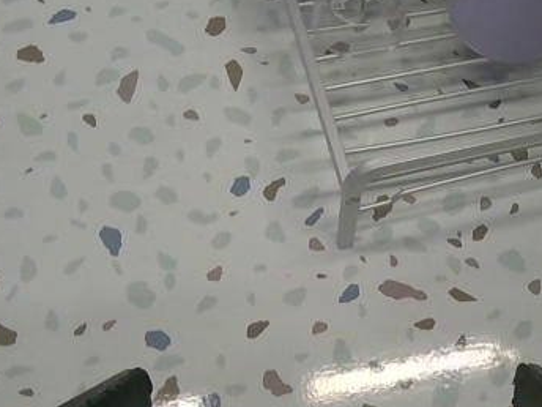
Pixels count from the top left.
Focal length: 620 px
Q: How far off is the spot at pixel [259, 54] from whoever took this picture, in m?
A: It's roughly 0.470m from the lens.
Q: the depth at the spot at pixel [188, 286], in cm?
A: Around 39.2cm.
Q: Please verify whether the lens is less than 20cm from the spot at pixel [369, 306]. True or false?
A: false
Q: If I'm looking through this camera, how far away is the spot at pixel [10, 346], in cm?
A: Maybe 38.1cm.
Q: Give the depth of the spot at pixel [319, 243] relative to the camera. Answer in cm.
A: 40.1cm, roughly.
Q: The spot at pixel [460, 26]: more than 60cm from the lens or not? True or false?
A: false
